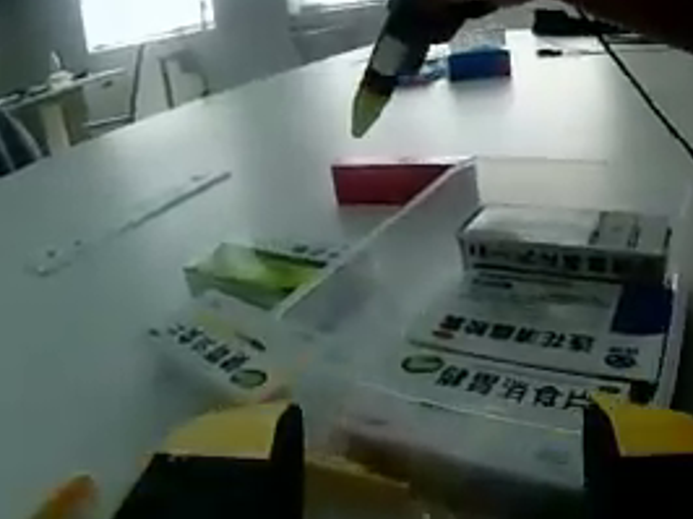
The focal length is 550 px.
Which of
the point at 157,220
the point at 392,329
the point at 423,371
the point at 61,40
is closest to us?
the point at 423,371

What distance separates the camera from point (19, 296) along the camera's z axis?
0.473 meters

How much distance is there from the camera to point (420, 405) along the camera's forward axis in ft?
0.772

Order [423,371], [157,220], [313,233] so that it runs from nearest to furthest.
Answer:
1. [423,371]
2. [313,233]
3. [157,220]

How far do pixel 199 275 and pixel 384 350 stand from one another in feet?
0.599

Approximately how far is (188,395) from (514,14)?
2.328 meters

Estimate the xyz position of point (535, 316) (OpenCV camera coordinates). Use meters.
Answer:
(0.096, 0.032, 0.273)

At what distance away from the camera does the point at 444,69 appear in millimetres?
1119

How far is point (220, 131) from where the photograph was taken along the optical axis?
0.966 m

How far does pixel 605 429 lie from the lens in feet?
0.308

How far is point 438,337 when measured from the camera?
27.5cm

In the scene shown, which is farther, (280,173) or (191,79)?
(191,79)

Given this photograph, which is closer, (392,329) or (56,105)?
(392,329)

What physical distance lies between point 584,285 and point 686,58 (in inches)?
39.63

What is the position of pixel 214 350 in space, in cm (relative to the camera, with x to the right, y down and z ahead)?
(-7.6, 5.4, 30.9)

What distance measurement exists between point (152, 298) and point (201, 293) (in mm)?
60

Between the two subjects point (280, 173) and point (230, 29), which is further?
point (230, 29)

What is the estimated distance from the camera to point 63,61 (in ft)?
13.680

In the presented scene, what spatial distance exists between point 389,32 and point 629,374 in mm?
310

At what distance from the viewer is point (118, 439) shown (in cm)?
28.9

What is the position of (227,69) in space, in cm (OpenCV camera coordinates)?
(-76.9, -113.8, 323.0)

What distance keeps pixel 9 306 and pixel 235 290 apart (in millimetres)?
266

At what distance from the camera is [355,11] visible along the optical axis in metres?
2.604
